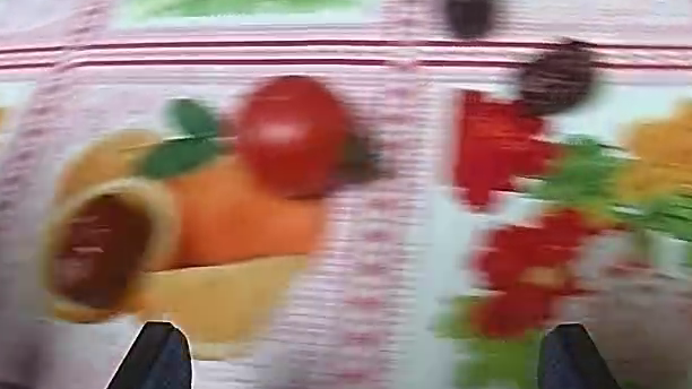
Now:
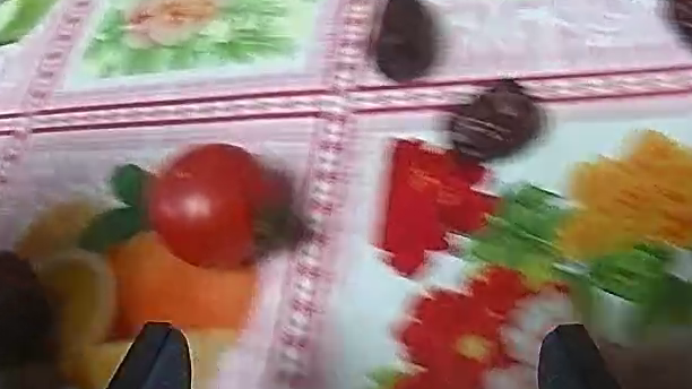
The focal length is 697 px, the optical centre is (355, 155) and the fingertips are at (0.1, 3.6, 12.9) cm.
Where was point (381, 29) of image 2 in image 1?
out of view
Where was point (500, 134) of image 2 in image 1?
[561, 90]
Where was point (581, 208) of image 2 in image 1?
[635, 160]
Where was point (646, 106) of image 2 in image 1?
[688, 77]
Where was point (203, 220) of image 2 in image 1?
[285, 145]
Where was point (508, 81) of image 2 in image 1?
[570, 45]
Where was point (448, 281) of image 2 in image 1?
[516, 217]
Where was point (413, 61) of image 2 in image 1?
[473, 23]
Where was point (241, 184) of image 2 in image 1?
[321, 116]
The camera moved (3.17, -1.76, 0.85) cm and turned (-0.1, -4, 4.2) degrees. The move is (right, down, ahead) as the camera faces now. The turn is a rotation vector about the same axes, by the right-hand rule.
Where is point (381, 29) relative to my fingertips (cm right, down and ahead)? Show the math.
In image 1: out of view, so can't triangulate
Depth ≈ 19.1 cm
Right of the camera = (x - centre x) × depth / focal length = (381 - 355) × 19.1 / 697 = 0.7 cm
Down from the camera = (y - centre y) × depth / focal length = (29 - 155) × 19.1 / 697 = -3.5 cm
Offset = (right, down, depth) - fingertips = (0.7, -3.5, 19.1) - (0.1, 3.6, 12.9) = (0.6, -7.1, 6.2) cm
Between the fingers? no
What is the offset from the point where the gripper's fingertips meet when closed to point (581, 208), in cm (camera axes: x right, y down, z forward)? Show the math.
In image 1: (635, 160)
Lens distortion: too large to triangulate
Depth ≈ 16.0 cm
Right of the camera ≈ 5.4 cm
Down from the camera ≈ 1.3 cm
Offset = (right, down, depth) - fingertips = (5.4, 1.3, 16.0) - (0.1, 3.6, 12.9) = (5.3, -2.3, 3.1) cm
Between the fingers? no
